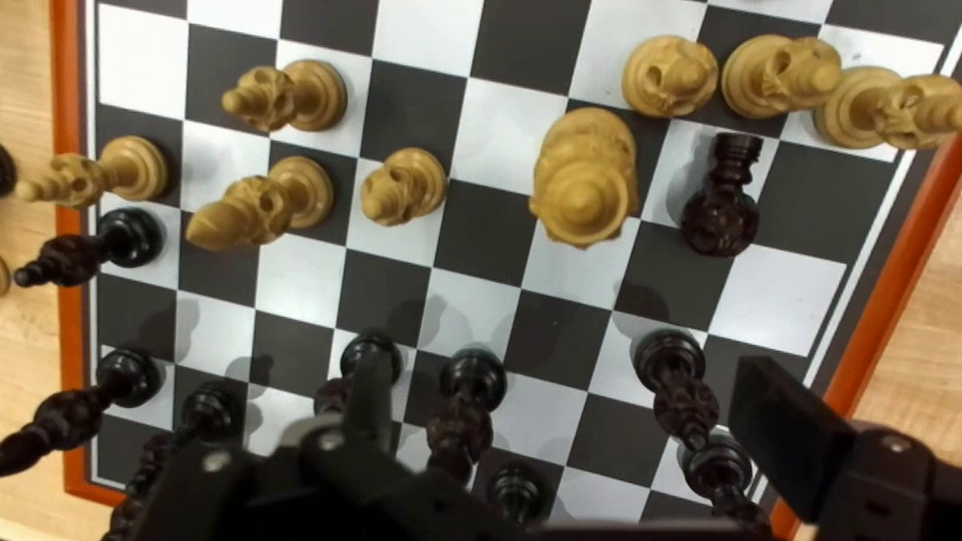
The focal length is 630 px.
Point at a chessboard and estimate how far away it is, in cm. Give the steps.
Pixel: (465, 71)
Edge pixels: (155, 260), (920, 260)
Span in the image = 920 - 155 = 765 px
Real span ≈ 32.5 cm
Depth = focal length × real span / span in the image = 630 × 32.5 / 765 = 26.8 cm
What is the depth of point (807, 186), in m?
0.235
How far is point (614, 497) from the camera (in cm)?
29.1
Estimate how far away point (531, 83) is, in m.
0.242
